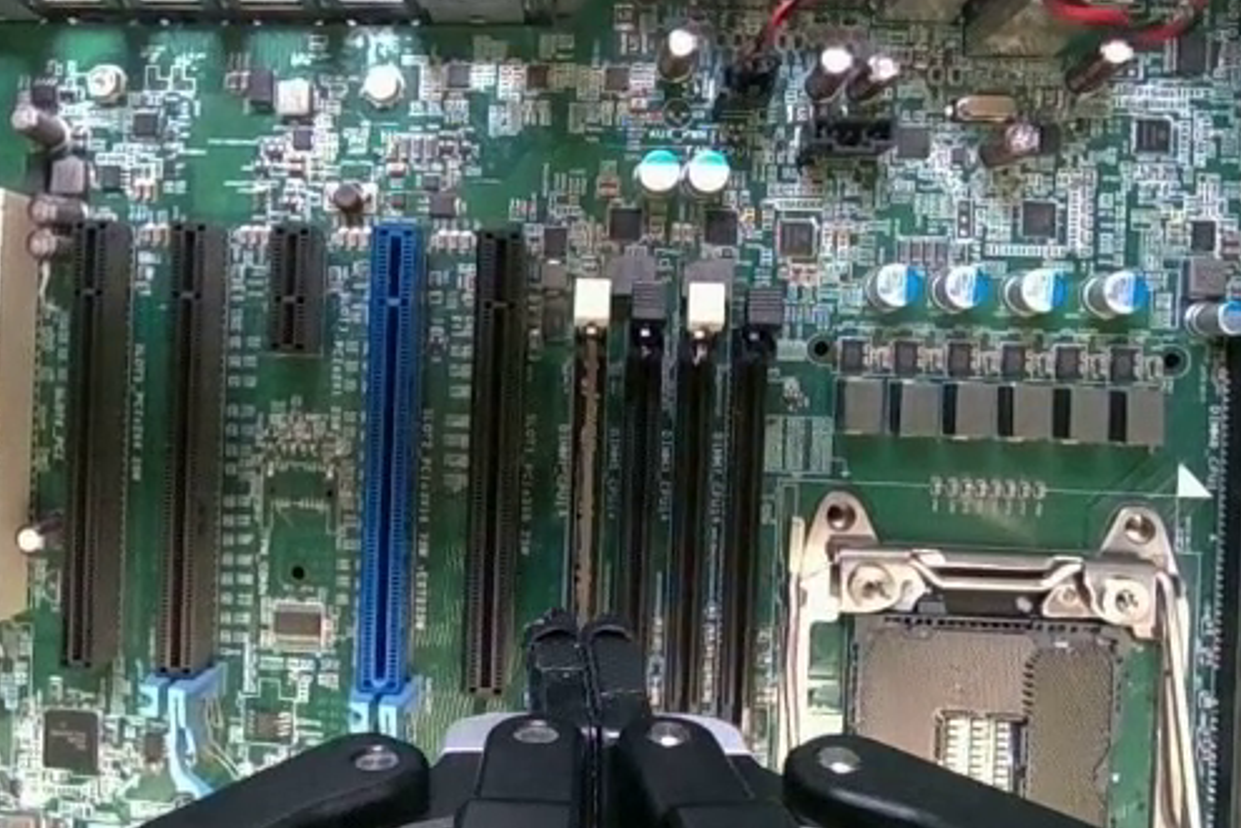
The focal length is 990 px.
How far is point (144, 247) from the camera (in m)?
0.204
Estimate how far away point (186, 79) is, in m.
0.203
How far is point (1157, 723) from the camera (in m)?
0.186
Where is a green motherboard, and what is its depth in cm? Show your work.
Position in the image: (994, 430)
Edges: (34, 427), (1222, 376)
Size in pixels = √((1222 - 34)² + (427 - 376)²) = 1189 px
Physical size ≈ 23.6 cm
Distance from the camera = focal length × physical size / size in pixels = 990 × 23.6 / 1189 = 19.7 cm
